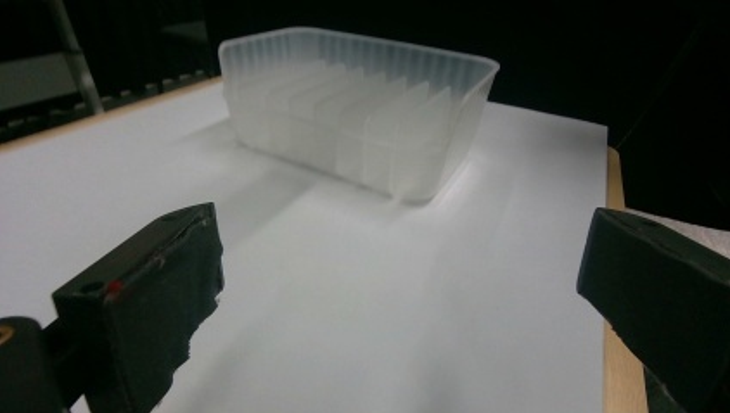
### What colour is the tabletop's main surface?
The tabletop's main surface is white.

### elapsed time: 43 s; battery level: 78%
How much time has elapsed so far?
43 seconds have elapsed so far.

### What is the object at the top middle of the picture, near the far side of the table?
A translucent plastic container

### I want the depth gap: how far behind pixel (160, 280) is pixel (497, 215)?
~238 millimeters

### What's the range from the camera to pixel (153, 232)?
~74 millimeters

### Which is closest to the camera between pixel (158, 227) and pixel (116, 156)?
Pixel (158, 227)

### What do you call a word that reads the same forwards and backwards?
A word that reads the same in both directions is called a palindrome.

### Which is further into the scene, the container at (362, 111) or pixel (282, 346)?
The container at (362, 111)

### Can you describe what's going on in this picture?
A translucent plastic container with thin upright pieces inside stands on a white tabletop. Two dark gripper fingers reach in from the left and right edges, and the background is mostly dark.

